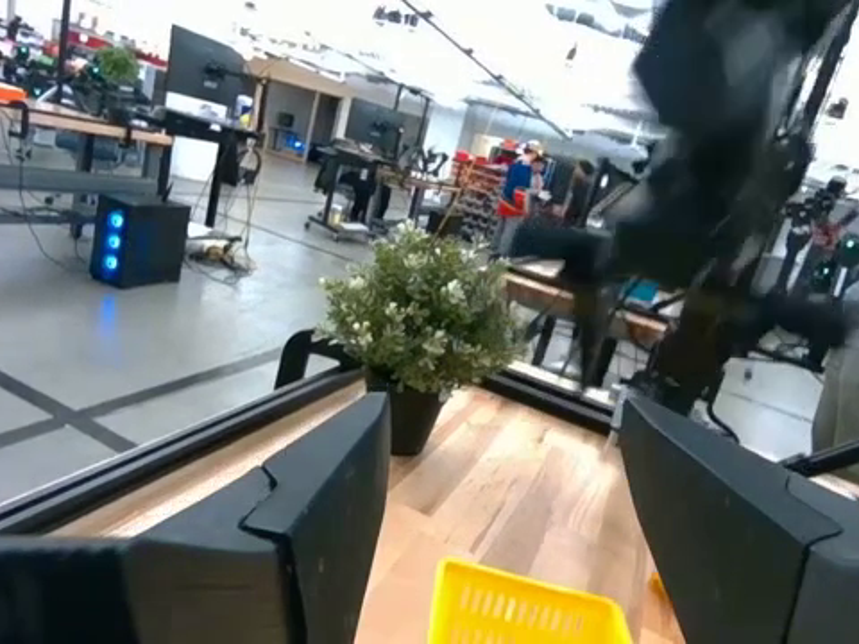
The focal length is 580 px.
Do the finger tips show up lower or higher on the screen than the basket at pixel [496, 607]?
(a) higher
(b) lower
(a) higher
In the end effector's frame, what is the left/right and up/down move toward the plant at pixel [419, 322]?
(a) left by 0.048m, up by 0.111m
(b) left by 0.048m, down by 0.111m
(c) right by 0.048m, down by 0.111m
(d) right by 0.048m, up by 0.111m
(b) left by 0.048m, down by 0.111m
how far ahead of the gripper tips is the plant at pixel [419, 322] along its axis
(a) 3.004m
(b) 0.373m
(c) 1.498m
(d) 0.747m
(b) 0.373m
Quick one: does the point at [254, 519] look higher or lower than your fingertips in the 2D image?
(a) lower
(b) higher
(a) lower
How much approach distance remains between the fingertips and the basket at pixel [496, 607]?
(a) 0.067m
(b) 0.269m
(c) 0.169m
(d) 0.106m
(c) 0.169m
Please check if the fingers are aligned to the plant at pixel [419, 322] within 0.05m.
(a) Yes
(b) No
(b) No
